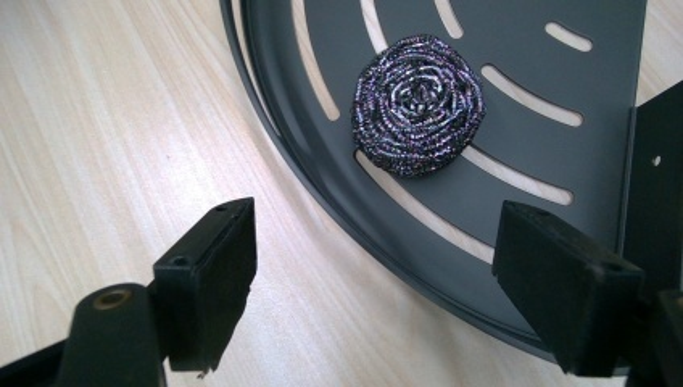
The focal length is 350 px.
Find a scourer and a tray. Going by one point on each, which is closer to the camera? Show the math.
Scourer: at (419, 104), depth: about 14.6 cm
Tray: at (556, 89), depth: about 17.9 cm
Depths: 14.6 < 17.9
Closer: scourer
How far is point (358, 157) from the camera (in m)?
0.189
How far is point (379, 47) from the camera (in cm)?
19.5
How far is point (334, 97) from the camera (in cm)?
19.4
